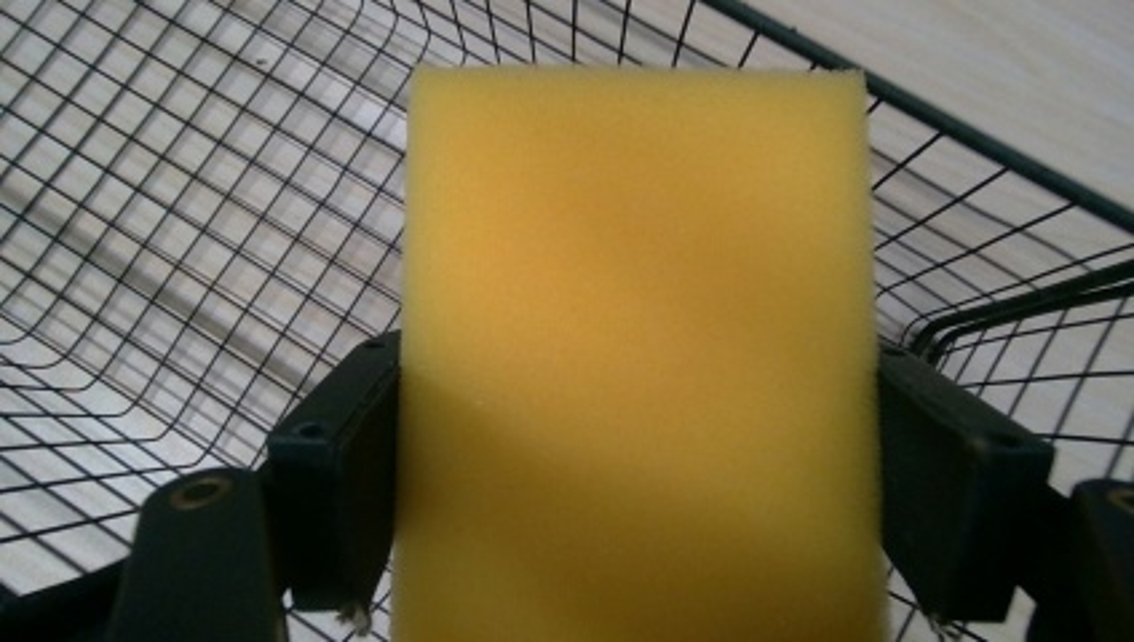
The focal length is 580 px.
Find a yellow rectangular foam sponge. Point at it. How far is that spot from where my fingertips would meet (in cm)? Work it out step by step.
Where the fingertips would meet: at (612, 354), depth ≈ 11.2 cm
Yellow rectangular foam sponge: at (640, 349), depth ≈ 7.9 cm
Ahead = object depth − fingertip depth = 7.9 − 11.2 = -3.3 cm
Right of the fingertips ≈ 0.1 cm
Down from the fingertips ≈ -0.3 cm
Total distance = √(ahead² + right² + down²) = √((-3.3)² + 0.1² + (-0.3)²) = 3.3 cm
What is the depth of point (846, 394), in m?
0.08
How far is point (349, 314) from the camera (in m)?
0.17
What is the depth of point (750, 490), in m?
0.08
